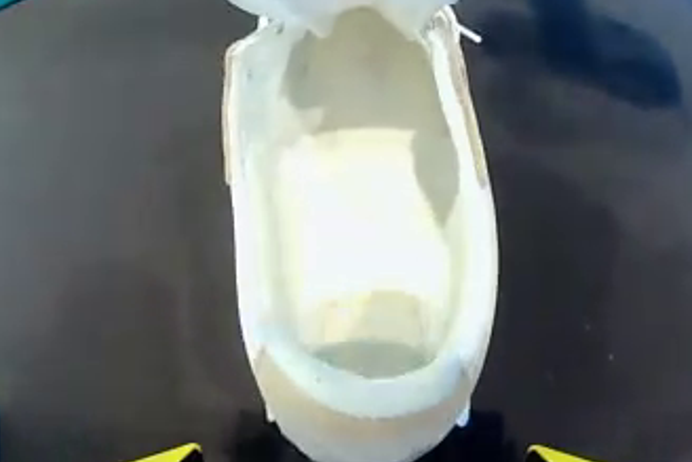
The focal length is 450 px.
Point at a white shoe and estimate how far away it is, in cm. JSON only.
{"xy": [361, 190], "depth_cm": 21.9}
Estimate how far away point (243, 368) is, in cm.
21.0
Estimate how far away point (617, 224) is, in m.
0.230
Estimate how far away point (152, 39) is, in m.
0.269
